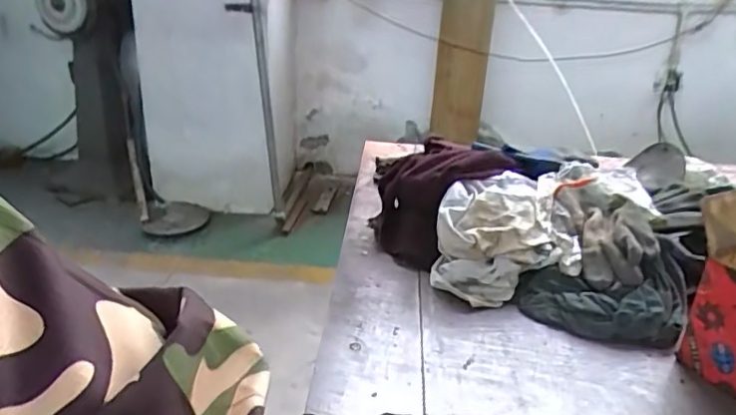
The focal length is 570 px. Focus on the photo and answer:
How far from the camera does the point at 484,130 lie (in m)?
2.403

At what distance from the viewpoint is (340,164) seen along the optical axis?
7.796 feet

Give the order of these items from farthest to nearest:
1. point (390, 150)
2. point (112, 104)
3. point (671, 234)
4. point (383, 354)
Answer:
point (112, 104)
point (390, 150)
point (671, 234)
point (383, 354)

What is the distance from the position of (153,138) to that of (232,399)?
77.14 inches

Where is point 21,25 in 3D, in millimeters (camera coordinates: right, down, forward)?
(-1202, -632, 1981)

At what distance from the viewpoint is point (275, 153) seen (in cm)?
190.2

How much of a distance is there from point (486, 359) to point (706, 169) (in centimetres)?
49.3

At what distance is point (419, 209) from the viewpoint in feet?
2.462

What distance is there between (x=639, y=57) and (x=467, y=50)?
3.555 feet

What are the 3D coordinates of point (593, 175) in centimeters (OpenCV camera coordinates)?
(32.1, -4.6, 81.1)

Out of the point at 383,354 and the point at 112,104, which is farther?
the point at 112,104

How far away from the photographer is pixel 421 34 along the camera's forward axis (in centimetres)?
184.5

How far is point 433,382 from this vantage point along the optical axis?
0.538m

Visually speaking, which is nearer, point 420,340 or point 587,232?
point 420,340

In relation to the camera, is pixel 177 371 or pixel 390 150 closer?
pixel 177 371

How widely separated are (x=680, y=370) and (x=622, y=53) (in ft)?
7.120

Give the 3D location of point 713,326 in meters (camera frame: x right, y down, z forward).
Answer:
(0.337, 0.116, 0.556)

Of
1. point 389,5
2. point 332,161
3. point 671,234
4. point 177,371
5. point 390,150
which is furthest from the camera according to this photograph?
point 332,161

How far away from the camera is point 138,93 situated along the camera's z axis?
200.3 cm

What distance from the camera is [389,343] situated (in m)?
0.584

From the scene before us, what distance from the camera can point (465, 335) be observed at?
60.4cm

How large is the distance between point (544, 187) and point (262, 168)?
4.239 feet

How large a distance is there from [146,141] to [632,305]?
6.021 ft
